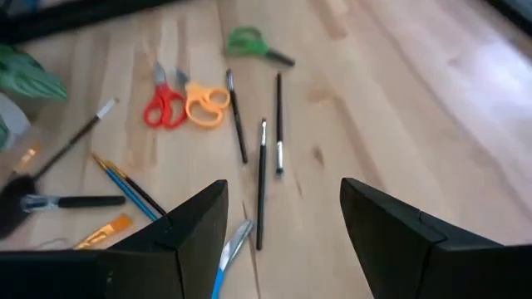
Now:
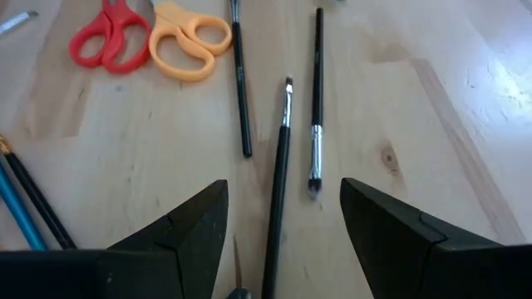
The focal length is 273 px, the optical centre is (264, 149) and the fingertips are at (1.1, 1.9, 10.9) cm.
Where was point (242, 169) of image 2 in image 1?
[243, 169]
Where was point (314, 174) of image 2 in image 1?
[279, 166]
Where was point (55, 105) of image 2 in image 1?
[141, 150]
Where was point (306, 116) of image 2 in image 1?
[274, 137]
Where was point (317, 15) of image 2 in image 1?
[277, 78]
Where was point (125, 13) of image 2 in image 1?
[169, 93]
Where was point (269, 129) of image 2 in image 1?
[255, 147]
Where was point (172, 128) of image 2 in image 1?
[205, 154]
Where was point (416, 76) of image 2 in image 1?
[335, 107]
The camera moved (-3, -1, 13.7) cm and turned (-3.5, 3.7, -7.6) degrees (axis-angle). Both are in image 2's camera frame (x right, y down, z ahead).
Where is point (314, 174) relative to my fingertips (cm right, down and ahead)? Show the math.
In image 1: (279, 166)
Lens distortion: small
Corrected for the turn = (279, 166) rotated by (3.5, -3.7, 7.6) degrees = (260, 150)
Disparity in x = 260 - 314 = -54 px
Pixels from centre = 260 - 264 = -4 px
Depth = (focal length × move right - pixels from centre × move ahead) / disparity = (273 × (-3) - (-4) × 13.7) / (-54) = (-819 - (-54.8)) / (-54) = -764.2 / (-54) = 14.2 cm
Right of the camera = (x - centre x) × depth / focal length = (314 - 264) × 14.2 / 273 = 2.6 cm
Down from the camera = (y - centre y) × depth / focal length = (174 - 149) × 14.2 / 273 = 1.3 cm
Offset = (right, down, depth) - fingertips = (2.6, 1.3, 14.2) - (1.1, 1.9, 10.9) = (1.5, -0.6, 3.3) cm
Between the fingers? no
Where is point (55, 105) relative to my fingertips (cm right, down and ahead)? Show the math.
In image 1: (141, 150)
Lens distortion: small
Corrected for the turn = (141, 150) rotated by (3.5, -3.7, 7.6) degrees = (121, 115)
Disparity in x = 121 - 55 = 66 px
Pixels from centre = 121 - 264 = -143 px
Depth = (focal length × move right - pixels from centre × move ahead) / disparity = (273 × (-3) - (-143) × 13.7) / 66 = (-819 - (-1959.1)) / 66 = 1140.1 / 66 = 17.3 cm
Right of the camera ≈ -13.4 cm
Down from the camera ≈ -2.8 cm
Offset = (right, down, depth) - fingertips = (-13.4, -2.8, 17.3) - (1.1, 1.9, 10.9) = (-14.5, -4.7, 6.4) cm
Between the fingers? no
